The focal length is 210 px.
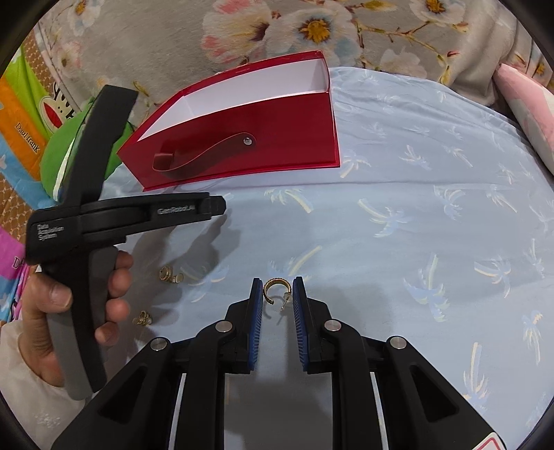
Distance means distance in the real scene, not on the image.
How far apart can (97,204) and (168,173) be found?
176mm

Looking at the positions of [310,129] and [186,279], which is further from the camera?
[310,129]

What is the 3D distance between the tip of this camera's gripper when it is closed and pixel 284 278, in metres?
0.03

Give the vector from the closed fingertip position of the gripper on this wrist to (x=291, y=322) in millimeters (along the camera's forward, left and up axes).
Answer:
(9, -8, -25)

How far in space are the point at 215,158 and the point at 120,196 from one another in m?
0.27

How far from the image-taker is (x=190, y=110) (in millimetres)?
423

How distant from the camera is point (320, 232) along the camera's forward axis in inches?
7.13

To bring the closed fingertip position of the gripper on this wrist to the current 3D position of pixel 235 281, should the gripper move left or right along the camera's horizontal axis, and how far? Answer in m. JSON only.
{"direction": "left", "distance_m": 0.036}

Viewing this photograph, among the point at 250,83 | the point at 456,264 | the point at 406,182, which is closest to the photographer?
the point at 456,264

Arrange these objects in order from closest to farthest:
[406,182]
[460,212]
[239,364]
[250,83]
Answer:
1. [239,364]
2. [460,212]
3. [406,182]
4. [250,83]

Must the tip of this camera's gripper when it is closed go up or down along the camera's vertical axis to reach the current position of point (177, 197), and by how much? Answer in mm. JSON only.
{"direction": "up", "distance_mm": 57}

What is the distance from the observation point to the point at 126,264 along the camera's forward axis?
4.89 inches

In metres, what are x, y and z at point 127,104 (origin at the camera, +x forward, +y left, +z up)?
(0.093, 0.096, 0.082)

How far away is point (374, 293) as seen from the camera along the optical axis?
136mm

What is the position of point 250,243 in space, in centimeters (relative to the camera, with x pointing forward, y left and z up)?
(19.0, 2.4, -1.0)

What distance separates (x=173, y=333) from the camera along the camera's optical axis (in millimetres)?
147

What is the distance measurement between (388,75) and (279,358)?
1.709 feet

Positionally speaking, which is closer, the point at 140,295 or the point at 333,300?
the point at 333,300

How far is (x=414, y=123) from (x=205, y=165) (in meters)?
0.33

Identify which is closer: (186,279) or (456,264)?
(456,264)

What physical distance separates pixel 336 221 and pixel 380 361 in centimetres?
13.5

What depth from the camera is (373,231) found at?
0.17 meters

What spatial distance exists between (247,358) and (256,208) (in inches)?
6.48

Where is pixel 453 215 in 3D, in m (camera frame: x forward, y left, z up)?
(0.157, -0.169, 0.016)

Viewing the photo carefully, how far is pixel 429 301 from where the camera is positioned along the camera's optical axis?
11.9 centimetres

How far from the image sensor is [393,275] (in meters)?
0.14

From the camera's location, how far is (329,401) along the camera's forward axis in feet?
0.32
